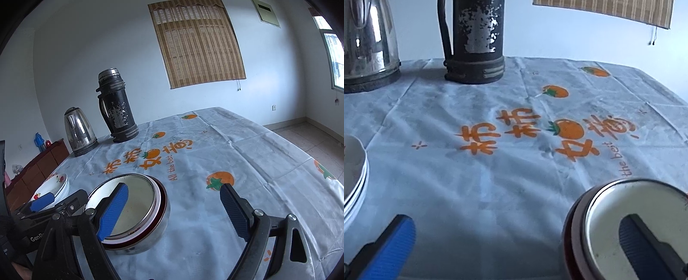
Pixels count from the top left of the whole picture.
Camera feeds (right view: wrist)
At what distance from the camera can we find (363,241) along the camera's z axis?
0.178 metres

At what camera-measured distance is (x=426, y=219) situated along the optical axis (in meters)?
0.210

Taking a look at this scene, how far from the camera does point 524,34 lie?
1701 millimetres

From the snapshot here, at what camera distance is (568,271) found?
11.8 centimetres

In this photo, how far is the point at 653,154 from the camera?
1.057 feet

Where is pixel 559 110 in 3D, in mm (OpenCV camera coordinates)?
(73, -49, 414)

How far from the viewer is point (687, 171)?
291 mm

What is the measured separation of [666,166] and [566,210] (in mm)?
178

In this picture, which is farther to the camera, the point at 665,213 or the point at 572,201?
the point at 572,201

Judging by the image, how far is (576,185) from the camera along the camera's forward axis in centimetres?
26.3

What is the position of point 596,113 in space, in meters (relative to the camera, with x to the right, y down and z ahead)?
(0.141, -0.046, 0.419)

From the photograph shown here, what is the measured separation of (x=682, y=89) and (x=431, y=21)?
7.481 feet

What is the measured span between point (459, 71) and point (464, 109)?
140mm

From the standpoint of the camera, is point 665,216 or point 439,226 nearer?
point 665,216

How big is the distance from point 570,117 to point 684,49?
213.7 centimetres

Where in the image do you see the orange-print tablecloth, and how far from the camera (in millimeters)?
(491, 177), 267 millimeters

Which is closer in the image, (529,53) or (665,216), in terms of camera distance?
(665,216)

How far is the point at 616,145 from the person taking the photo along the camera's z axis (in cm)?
33.4
